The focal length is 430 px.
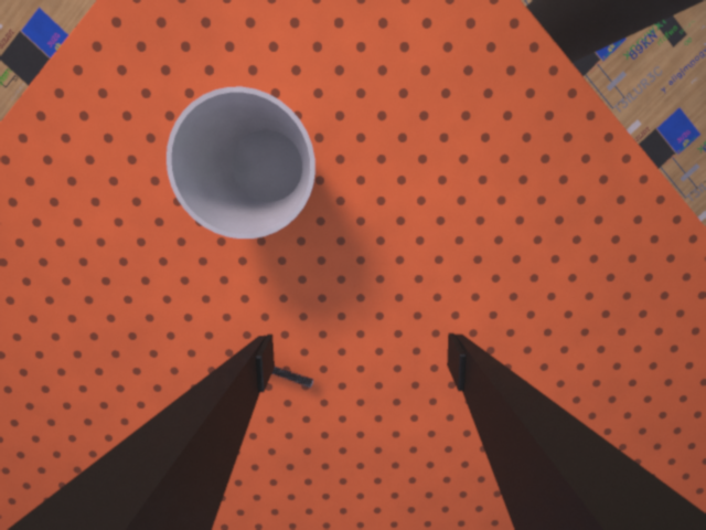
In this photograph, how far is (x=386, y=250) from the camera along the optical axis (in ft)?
1.222

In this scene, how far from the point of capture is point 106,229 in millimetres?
364

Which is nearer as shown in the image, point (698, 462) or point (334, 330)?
point (334, 330)

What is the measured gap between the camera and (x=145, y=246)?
36.8 centimetres

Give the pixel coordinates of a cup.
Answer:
(241,162)

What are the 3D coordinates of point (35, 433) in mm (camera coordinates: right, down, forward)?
(-300, 159, 405)

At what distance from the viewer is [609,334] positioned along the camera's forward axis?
1.290ft

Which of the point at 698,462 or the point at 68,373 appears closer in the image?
the point at 68,373

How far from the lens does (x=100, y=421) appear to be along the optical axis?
404 mm

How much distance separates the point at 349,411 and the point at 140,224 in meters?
0.251

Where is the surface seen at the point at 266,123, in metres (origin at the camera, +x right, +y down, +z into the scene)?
(-0.065, -0.107, 0.323)

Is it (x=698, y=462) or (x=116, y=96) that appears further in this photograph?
(x=698, y=462)

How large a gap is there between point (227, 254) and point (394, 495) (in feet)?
0.942

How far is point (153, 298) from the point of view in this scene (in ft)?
1.242

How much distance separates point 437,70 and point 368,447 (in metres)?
0.344

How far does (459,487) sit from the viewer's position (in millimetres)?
426

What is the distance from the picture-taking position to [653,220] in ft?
1.216
